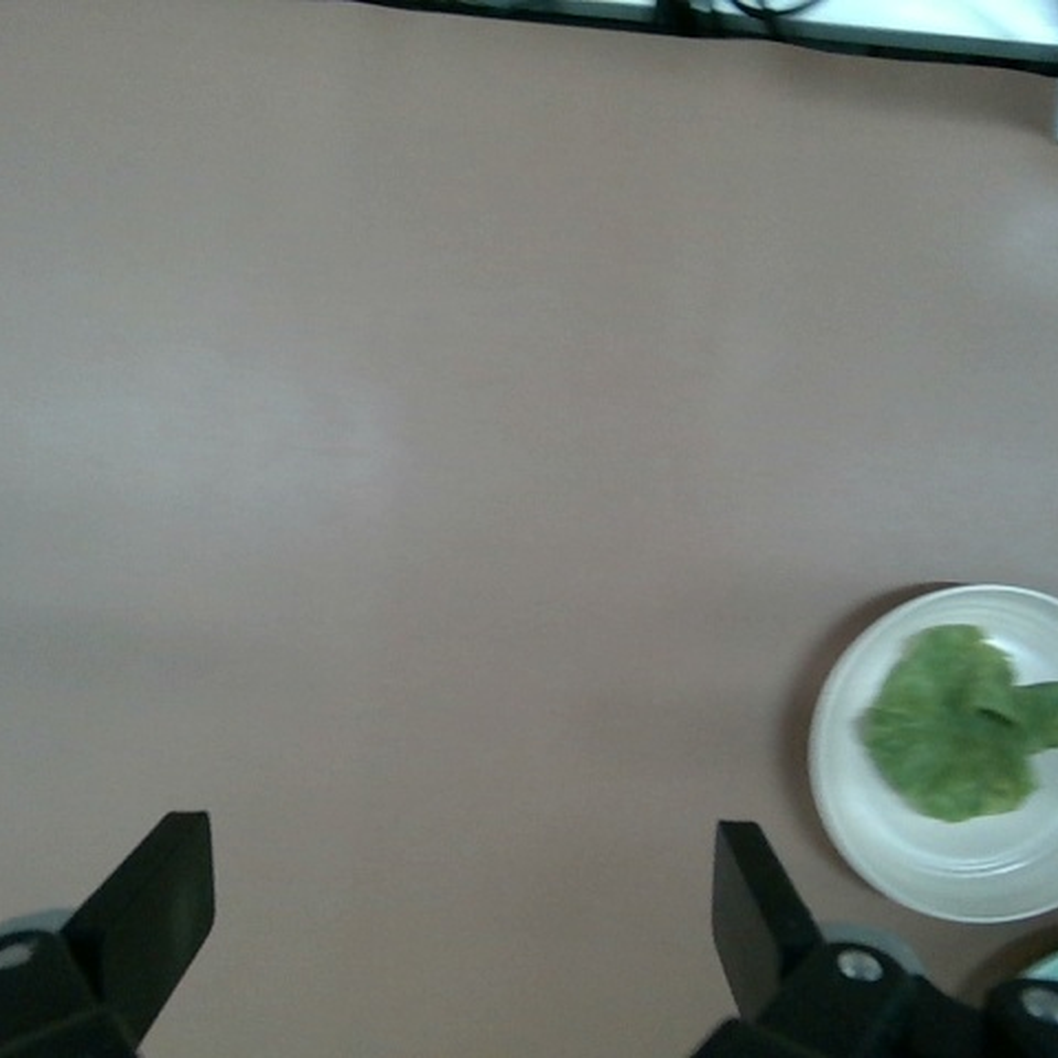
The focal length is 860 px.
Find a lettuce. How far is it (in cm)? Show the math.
Pixel: (957, 717)
Endpoints: (906, 646), (1028, 762)
Apparent size = sqrt((1028 - 906)^2 + (762 - 646)^2) = 168 px
True size: about 9.8 cm
Distance = focal length * true size / apparent size = 860 * 9.8 / 168 = 50.2 cm
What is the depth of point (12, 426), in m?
0.528
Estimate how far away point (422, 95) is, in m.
0.515
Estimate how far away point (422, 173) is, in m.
0.516
